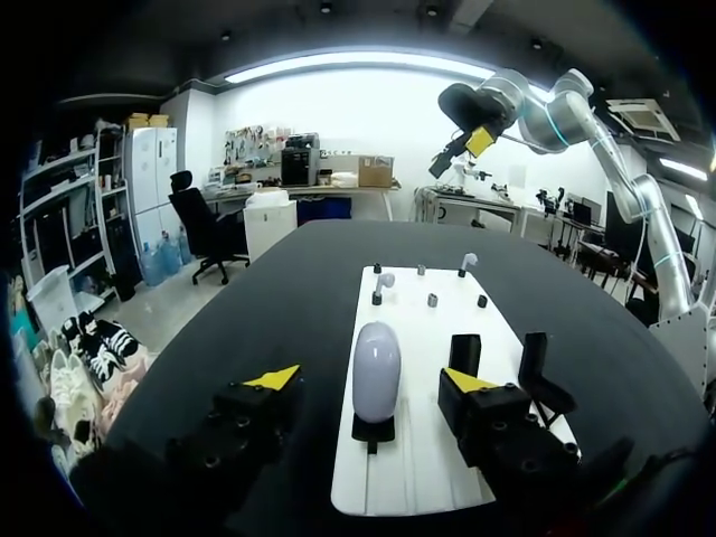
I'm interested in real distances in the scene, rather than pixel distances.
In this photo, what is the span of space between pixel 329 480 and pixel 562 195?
3471 mm

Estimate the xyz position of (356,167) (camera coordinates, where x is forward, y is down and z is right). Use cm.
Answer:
(269.7, -142.9, -22.7)

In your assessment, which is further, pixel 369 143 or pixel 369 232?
pixel 369 143

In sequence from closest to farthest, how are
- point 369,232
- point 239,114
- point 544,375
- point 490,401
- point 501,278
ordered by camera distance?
1. point 490,401
2. point 544,375
3. point 501,278
4. point 369,232
5. point 239,114

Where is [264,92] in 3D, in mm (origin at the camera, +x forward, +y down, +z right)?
(2285, -2720, -1577)

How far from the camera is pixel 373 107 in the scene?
7.983 feet

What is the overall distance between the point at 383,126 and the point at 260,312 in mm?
3057

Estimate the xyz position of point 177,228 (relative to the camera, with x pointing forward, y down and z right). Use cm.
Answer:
(226.2, -70.4, -261.6)

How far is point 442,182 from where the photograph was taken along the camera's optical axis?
2763 millimetres

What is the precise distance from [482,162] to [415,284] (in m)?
3.17

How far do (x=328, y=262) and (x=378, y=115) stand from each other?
2966 millimetres

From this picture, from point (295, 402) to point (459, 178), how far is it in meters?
2.92

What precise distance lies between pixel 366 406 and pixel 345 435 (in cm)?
3.8

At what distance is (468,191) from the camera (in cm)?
233.6

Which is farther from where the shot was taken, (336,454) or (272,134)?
(272,134)

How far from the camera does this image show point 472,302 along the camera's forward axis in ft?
0.85

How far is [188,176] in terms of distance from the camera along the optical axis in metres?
1.29

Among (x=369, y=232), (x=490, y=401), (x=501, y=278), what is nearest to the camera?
(x=490, y=401)

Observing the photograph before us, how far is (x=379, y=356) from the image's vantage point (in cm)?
10.1

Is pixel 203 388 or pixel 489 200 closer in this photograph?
pixel 203 388

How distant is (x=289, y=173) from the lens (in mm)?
2387

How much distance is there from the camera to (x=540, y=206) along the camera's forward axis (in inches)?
95.81

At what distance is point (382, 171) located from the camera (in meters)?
2.23
